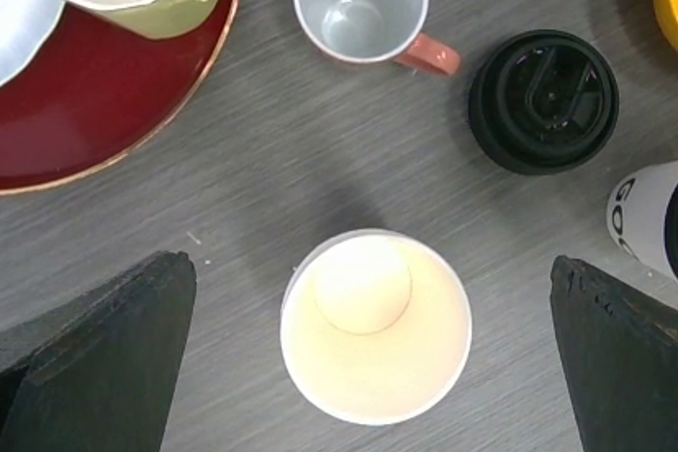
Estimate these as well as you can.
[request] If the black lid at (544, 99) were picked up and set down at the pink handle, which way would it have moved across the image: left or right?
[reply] Left
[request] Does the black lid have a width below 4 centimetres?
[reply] No
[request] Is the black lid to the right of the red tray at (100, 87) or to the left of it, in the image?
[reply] Right
